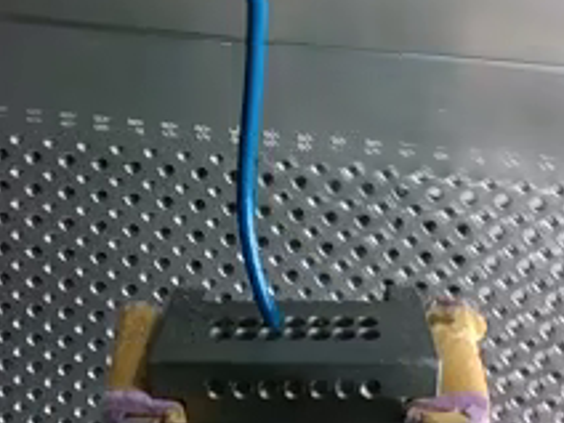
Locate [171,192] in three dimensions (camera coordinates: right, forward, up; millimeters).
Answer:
(-66, 480, 11)

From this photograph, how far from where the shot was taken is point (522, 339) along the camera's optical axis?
493 mm

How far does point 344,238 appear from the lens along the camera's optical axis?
0.483 metres

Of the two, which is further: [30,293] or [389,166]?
[30,293]

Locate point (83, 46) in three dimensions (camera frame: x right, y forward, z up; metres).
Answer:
(-0.113, 0.458, 0.094)

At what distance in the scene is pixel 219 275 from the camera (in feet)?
1.621

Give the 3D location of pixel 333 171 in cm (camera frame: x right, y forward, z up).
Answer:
(3.1, 47.0, 2.3)

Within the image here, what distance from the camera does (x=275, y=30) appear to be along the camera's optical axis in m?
0.448

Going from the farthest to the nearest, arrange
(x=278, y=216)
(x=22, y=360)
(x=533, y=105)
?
(x=22, y=360), (x=278, y=216), (x=533, y=105)

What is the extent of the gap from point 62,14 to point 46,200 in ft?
0.365

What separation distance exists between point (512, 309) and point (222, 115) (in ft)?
0.694

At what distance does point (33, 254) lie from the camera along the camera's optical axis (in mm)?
499

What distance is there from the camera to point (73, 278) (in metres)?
0.500

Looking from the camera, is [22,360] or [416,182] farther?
[22,360]

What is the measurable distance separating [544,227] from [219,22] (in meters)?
0.223

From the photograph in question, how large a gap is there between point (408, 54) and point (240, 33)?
3.73 inches

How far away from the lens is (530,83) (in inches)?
17.63

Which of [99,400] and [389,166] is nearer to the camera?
[389,166]

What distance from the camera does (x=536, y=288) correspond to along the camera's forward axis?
0.483 meters

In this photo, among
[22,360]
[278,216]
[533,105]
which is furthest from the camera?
[22,360]

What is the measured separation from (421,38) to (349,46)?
0.040m

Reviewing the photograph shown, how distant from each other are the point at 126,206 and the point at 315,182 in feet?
0.378

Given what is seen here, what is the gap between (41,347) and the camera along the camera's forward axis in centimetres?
51.6
